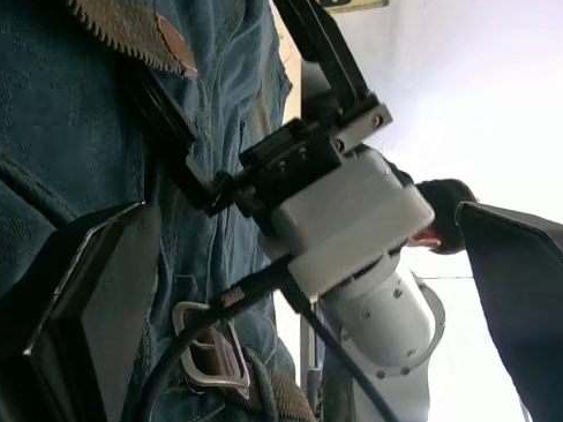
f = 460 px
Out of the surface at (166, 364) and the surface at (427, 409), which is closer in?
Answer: the surface at (166, 364)
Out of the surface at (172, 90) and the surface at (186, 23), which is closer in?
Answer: the surface at (172, 90)
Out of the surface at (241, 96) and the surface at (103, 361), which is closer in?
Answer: the surface at (103, 361)
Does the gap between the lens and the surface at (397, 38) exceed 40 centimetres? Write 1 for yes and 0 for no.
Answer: 1
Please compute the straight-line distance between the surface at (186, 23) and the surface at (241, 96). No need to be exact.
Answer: 10 centimetres
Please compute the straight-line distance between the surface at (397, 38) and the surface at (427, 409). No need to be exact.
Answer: 79 centimetres
